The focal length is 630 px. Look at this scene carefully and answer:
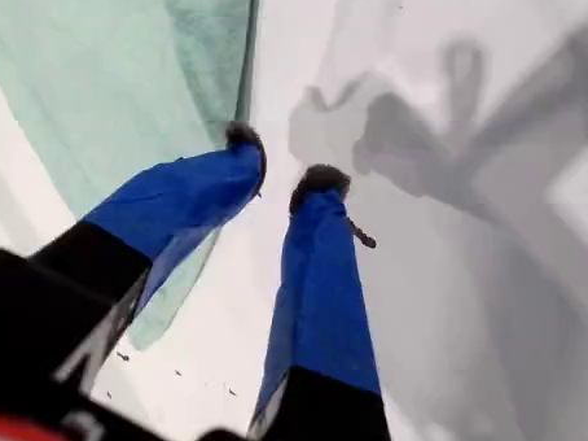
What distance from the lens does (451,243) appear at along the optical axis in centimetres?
17.3

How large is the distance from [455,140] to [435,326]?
54 millimetres

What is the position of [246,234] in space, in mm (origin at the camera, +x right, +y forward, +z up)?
(-18, 234, -5)

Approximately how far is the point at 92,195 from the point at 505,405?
8.35 inches

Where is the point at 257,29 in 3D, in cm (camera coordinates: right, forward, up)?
(-1.2, 20.8, 6.2)

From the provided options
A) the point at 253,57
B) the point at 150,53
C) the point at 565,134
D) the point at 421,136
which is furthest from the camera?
the point at 150,53

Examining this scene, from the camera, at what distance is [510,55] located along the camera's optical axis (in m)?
0.152

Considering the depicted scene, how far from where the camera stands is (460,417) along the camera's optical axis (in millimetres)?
182

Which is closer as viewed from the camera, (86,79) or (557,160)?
(557,160)

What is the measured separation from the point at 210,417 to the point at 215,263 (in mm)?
75

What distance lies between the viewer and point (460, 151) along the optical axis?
6.52 inches

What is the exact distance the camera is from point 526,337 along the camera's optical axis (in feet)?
0.534

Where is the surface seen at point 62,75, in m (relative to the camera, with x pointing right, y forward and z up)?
(-0.107, 0.298, 0.067)

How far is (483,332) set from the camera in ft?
0.562

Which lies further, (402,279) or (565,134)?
(402,279)

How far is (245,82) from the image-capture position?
21.7 cm

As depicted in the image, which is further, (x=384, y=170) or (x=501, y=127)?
(x=384, y=170)

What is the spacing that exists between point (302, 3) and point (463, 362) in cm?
11.5

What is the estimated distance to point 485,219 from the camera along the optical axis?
164mm

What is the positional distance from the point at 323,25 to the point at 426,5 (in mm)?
35

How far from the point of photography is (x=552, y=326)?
0.157 metres

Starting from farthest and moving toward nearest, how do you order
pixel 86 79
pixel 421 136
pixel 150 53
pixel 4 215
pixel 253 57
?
pixel 4 215 > pixel 86 79 > pixel 150 53 > pixel 253 57 > pixel 421 136

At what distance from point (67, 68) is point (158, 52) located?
72mm
